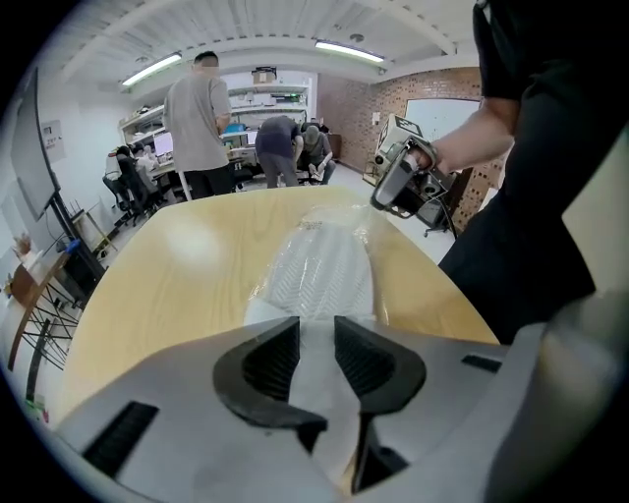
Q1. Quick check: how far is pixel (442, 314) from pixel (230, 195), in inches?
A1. 21.2

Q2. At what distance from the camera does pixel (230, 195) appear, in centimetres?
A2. 39.6

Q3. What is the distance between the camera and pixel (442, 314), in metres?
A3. 0.138

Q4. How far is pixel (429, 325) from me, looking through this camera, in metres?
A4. 0.130

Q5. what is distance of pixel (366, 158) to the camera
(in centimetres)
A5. 377.9

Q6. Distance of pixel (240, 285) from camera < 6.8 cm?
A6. no

